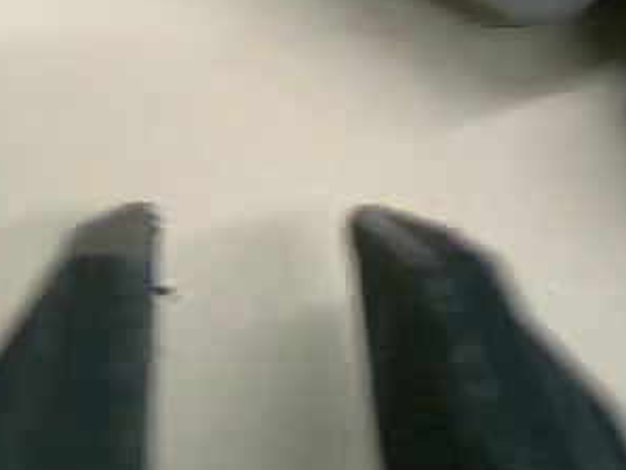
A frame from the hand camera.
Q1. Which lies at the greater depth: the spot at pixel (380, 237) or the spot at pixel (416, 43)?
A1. The spot at pixel (416, 43) is further.

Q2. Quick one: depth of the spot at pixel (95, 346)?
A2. 6.7 centimetres or so.

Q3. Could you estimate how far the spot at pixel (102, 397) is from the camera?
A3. Somewhere near 6.3 centimetres.

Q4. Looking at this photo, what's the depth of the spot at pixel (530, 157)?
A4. It's about 13.0 centimetres away.

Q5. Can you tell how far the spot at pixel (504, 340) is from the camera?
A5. Depth: 7.0 centimetres.

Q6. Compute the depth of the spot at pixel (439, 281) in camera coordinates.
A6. That's 7.5 centimetres.

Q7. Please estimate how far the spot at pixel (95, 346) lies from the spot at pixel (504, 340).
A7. roughly 3.4 centimetres

